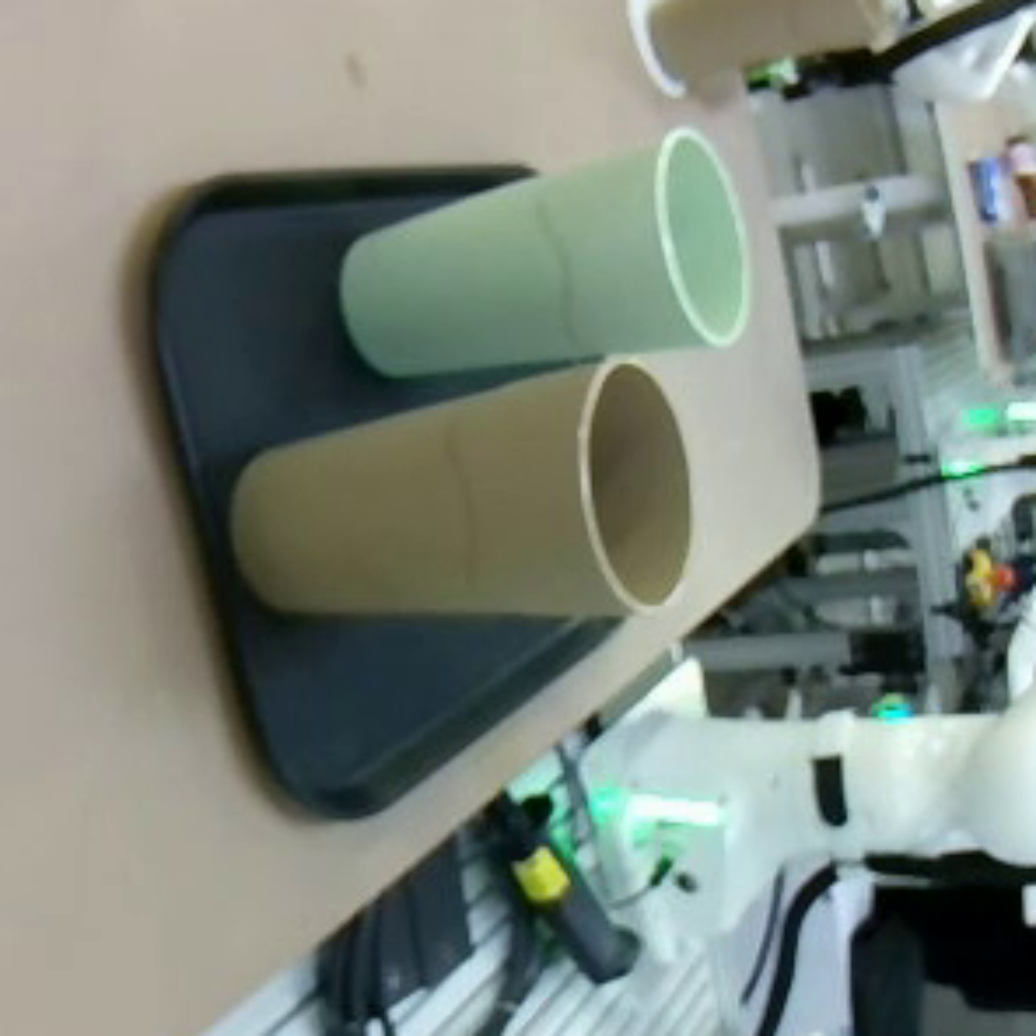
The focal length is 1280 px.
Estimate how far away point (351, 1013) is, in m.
0.73
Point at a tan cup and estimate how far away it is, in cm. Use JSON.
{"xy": [530, 495], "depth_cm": 39.4}
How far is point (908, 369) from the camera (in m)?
2.29
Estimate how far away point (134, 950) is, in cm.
42.8
